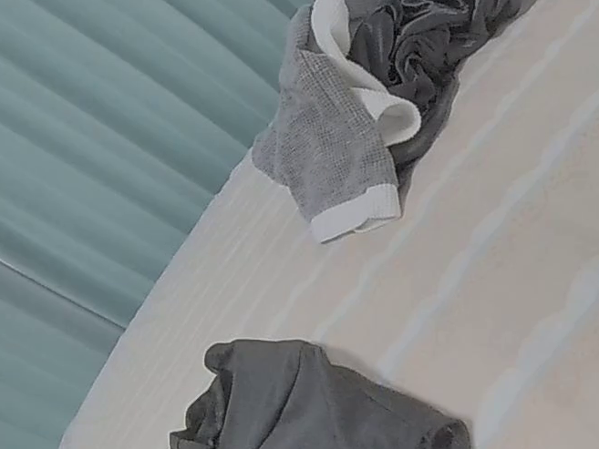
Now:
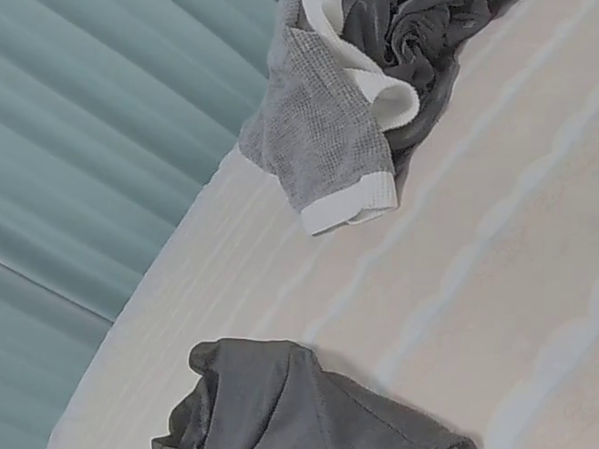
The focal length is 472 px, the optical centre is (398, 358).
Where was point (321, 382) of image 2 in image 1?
[330, 375]
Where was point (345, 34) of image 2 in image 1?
[352, 54]
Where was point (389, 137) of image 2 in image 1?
[393, 152]
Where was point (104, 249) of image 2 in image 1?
[111, 253]
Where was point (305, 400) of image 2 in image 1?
[315, 392]
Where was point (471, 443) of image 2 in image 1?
[463, 425]
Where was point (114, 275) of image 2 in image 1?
[120, 279]
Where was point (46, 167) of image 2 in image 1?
[59, 175]
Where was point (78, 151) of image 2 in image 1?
[90, 160]
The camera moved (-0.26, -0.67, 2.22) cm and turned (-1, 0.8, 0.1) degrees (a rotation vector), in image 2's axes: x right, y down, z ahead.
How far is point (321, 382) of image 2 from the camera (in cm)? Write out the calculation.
Same point in image 1: (330, 375)
Lens distortion: small
Without the rotation = (330, 375) rotated by (1, -0.8, -0.1) degrees = (323, 367)
Shift in y = 367 − 382 = -15 px
Pixels from centre = 367 − 358 = 9 px
Depth = (focal length × move down − pixels from centre × move ahead) / shift = (472 × (-0.67) − 9 × 2.22) / (-15) = (-316.24 − 19.98) / (-15) = -336.22 / (-15) = 22.4 cm
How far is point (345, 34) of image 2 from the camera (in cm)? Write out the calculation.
Same point in image 1: (352, 54)
Lens distortion: too large to triangulate
Estimated depth ≈ 30.9 cm
